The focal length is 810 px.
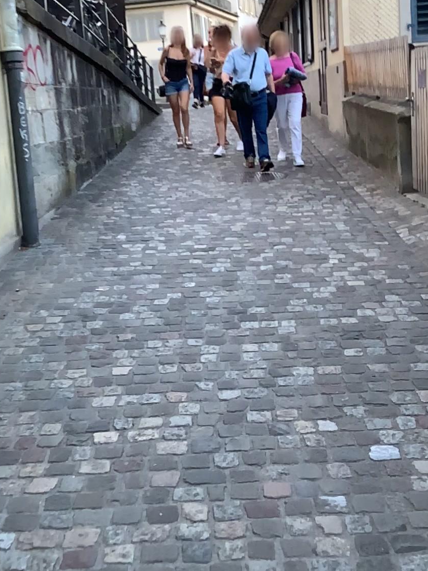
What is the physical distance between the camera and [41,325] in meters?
4.10

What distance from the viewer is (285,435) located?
113 inches

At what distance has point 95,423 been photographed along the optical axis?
9.90 ft

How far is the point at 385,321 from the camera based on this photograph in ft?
13.0

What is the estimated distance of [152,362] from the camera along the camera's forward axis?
3564 millimetres

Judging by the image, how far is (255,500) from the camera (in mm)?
2479

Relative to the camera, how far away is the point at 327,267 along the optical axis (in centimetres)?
489

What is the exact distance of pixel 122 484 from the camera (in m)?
2.60

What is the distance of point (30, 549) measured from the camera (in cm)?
230
